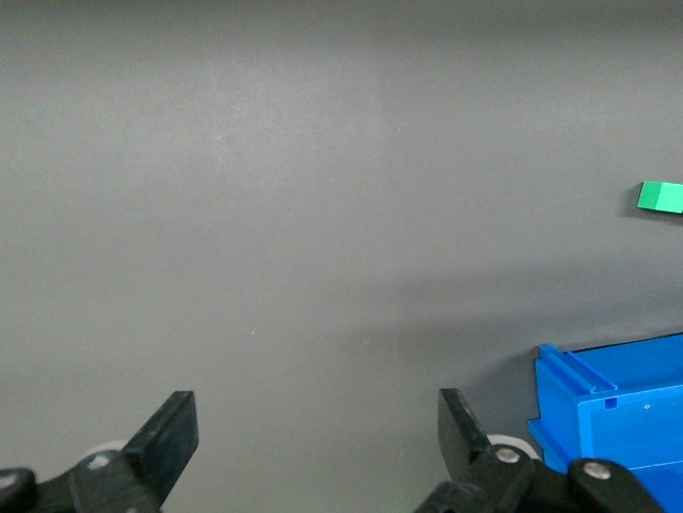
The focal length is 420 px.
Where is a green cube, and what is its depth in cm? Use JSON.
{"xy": [661, 197], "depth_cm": 52.5}
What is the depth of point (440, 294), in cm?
57.1
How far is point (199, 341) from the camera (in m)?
0.581
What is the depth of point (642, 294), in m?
0.573
